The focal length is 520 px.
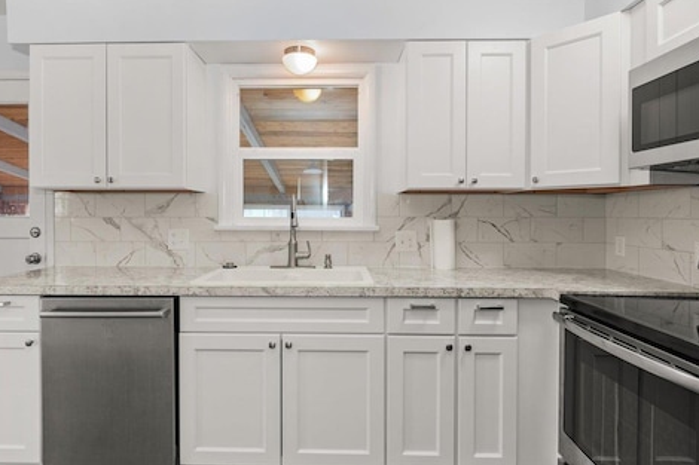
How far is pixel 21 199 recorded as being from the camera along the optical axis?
119 inches

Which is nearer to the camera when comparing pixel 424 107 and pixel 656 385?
pixel 656 385

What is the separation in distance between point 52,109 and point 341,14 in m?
1.51

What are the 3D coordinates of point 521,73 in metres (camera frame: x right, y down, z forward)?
(0.83, -0.77, 2.54)

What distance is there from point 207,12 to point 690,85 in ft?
6.79

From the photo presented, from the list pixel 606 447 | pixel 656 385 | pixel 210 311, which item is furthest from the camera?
pixel 210 311

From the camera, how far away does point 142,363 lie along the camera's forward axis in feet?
7.33

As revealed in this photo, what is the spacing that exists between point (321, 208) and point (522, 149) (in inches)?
44.0

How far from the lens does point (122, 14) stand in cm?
252

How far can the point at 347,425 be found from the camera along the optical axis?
2.30 meters

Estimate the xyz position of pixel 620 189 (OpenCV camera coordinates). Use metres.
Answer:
(1.26, -0.20, 2.48)

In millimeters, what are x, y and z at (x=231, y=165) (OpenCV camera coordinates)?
(-679, -385, 2953)

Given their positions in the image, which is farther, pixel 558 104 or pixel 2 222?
pixel 2 222

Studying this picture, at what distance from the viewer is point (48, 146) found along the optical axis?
2530mm

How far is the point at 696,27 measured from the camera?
5.93ft

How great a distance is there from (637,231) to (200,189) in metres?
2.24

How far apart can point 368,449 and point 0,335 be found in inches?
66.1

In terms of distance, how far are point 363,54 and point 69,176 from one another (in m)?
1.63

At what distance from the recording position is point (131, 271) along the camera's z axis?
2.77m

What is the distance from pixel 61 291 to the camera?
2223 millimetres

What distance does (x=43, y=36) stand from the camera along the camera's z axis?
251 centimetres

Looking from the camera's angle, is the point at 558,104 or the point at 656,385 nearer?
the point at 656,385

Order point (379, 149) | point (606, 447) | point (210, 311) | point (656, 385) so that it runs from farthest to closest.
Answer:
point (379, 149) → point (210, 311) → point (606, 447) → point (656, 385)
